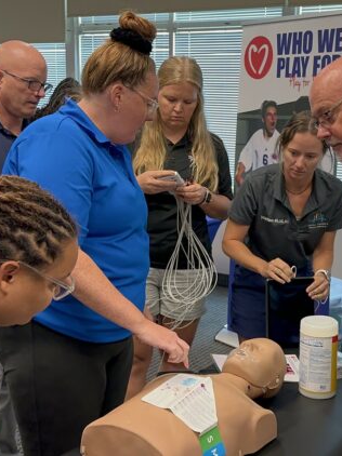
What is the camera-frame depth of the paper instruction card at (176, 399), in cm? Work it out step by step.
Edge pixels: (140, 399), (215, 399)
True span across the view ~ 15.4 cm
Span in the image = 215 - 140 = 75 px
Focal length ~ 600 px
Depth = focal length * true span / span in the image = 600 * 15.4 / 75 = 123.2 cm
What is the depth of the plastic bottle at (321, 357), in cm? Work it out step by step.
Edge pixels: (319, 315), (317, 399)
True span across the view ~ 21.0 cm
Span in the image = sqrt((319 - 317)**2 + (399 - 315)**2) = 84 px
Depth = focal length * true span / span in the image = 600 * 21.0 / 84 = 150.0 cm
